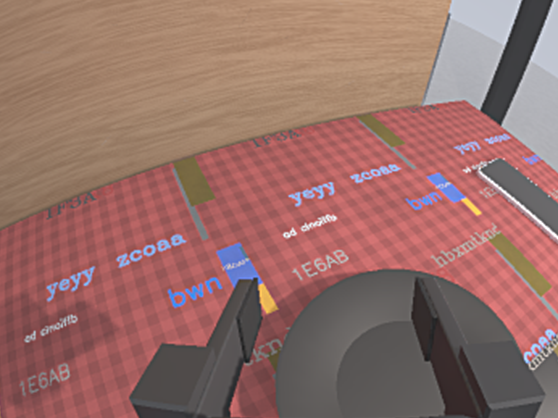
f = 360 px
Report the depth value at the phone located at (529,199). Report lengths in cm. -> 36.0
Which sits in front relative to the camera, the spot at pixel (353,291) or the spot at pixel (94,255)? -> spot at pixel (353,291)
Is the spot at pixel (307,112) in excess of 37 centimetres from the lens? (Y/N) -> Y.
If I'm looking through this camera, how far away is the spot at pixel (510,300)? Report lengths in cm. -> 26.8
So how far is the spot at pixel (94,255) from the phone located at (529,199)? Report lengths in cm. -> 48.1
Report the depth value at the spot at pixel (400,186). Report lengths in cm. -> 37.3
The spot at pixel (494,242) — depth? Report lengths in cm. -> 31.8
